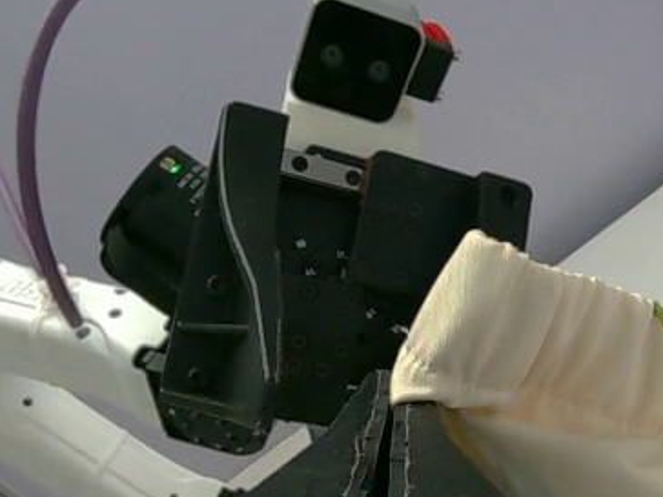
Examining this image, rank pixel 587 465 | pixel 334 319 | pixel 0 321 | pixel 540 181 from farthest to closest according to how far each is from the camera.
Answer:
pixel 540 181, pixel 0 321, pixel 334 319, pixel 587 465

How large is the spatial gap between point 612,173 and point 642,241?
0.129 m

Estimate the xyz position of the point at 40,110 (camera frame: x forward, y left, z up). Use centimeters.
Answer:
(71.5, 26.9, 12.8)

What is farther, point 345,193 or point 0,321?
point 0,321

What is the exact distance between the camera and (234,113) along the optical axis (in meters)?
0.238

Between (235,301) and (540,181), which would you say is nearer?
(235,301)

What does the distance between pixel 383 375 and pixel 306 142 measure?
0.472 feet

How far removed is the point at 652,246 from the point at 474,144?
225 mm

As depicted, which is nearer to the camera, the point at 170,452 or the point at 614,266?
the point at 614,266

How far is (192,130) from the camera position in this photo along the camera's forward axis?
2.425ft

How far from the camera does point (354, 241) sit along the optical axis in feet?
0.833

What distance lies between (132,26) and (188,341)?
0.565m

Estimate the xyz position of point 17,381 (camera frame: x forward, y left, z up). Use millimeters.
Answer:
(504, 211, -91)

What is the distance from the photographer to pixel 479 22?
76.1cm

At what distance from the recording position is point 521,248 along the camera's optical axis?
0.246m

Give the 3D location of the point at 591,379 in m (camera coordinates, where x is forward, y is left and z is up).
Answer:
(0.144, -0.055, -0.028)

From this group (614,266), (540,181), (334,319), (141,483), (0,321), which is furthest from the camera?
(540,181)

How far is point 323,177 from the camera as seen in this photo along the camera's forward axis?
0.262 meters

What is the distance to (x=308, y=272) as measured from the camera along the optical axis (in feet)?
0.831

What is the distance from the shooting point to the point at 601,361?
0.144 metres

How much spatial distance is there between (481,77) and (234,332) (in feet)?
2.083

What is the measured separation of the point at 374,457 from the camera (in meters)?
0.097
